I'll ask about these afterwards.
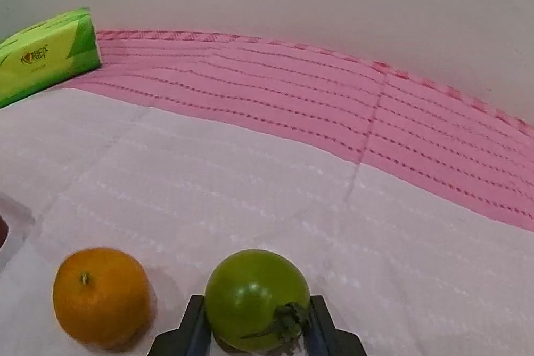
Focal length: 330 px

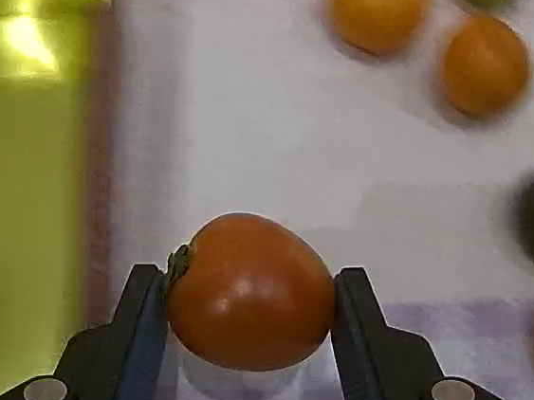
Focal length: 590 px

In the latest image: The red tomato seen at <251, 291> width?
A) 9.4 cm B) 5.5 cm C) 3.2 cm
C)
